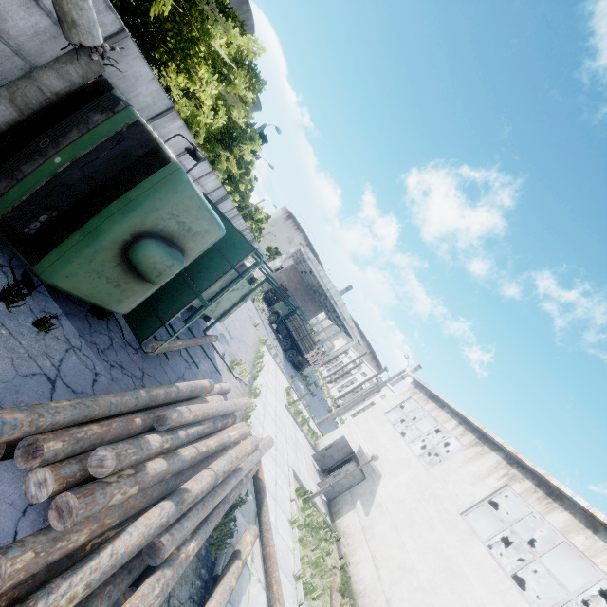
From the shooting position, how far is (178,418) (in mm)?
5227

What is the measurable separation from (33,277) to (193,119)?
32.5ft

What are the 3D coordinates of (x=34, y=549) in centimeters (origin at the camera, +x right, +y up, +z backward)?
(-241, -220, -272)

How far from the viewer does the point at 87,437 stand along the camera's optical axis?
3.68 metres

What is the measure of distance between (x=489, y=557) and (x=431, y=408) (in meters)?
8.00

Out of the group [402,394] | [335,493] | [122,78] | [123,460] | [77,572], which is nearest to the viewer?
[77,572]

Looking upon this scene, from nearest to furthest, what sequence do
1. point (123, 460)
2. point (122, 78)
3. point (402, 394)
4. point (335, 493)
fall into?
1. point (123, 460)
2. point (122, 78)
3. point (335, 493)
4. point (402, 394)

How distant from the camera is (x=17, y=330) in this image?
14.9 feet

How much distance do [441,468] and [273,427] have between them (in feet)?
24.9

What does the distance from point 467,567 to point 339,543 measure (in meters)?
5.11

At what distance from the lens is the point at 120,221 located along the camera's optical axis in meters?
4.80

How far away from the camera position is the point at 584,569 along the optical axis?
517 inches

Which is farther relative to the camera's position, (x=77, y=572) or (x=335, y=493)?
(x=335, y=493)

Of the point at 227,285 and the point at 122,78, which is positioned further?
the point at 227,285

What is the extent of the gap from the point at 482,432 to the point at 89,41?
17.6 metres

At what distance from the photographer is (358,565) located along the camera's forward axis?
11438 millimetres

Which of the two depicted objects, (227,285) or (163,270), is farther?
(227,285)

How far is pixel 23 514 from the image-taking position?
11.0 feet

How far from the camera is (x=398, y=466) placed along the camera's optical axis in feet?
48.1

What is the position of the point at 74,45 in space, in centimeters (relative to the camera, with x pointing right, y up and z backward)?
(-340, 382, -451)

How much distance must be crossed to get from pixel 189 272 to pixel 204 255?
0.53m

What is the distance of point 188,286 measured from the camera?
6918 mm

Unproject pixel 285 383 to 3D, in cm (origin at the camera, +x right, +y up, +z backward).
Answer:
(-135, -617, -2338)
